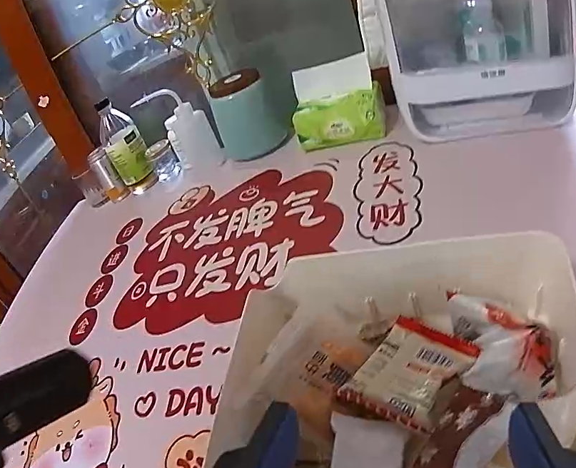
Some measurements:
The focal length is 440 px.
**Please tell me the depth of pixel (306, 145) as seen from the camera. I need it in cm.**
About 67.1 cm.

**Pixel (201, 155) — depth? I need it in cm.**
Estimated at 76.6 cm.

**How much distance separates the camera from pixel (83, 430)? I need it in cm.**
Close to 42.8 cm.

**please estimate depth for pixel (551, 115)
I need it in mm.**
That's 512 mm.

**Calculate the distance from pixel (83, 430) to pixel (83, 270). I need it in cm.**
Just about 33.1 cm.

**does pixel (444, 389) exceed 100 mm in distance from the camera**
yes

